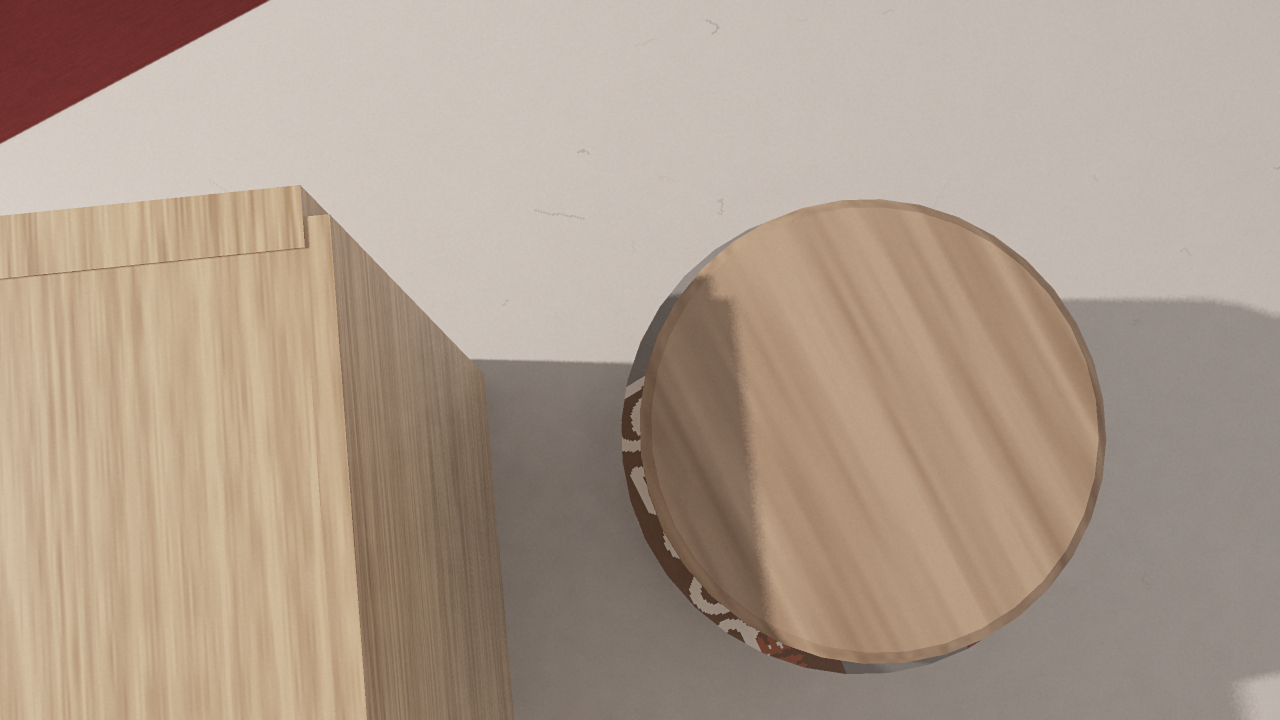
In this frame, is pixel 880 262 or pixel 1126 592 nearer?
pixel 880 262

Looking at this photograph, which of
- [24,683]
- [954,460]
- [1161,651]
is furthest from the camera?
[1161,651]

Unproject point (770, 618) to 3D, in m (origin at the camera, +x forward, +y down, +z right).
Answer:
(0.218, 0.043, 0.022)

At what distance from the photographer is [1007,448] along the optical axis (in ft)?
0.726

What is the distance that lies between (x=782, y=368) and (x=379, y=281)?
69 millimetres

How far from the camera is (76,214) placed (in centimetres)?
17.4

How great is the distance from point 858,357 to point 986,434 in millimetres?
25

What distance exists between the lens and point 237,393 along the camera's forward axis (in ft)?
0.560

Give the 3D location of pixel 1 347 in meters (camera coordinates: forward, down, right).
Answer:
(0.172, -0.002, -0.084)

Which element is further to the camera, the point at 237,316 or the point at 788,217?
the point at 788,217

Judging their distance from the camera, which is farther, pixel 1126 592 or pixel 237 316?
pixel 1126 592

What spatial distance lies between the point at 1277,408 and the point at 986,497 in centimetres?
15.9

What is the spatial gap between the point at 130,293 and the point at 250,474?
29 mm

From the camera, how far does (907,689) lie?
328 millimetres

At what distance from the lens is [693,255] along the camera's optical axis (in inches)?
13.54

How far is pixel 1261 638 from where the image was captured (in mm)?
330

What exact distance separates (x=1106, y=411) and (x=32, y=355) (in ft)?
0.858

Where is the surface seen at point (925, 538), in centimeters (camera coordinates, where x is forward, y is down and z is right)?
(21.9, 3.0, 4.8)

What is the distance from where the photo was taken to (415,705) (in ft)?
0.651

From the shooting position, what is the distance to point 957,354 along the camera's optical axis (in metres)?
0.224

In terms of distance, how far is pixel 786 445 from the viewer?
222mm

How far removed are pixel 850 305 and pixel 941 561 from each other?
46 mm

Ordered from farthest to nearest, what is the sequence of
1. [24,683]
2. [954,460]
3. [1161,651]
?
[1161,651] → [954,460] → [24,683]
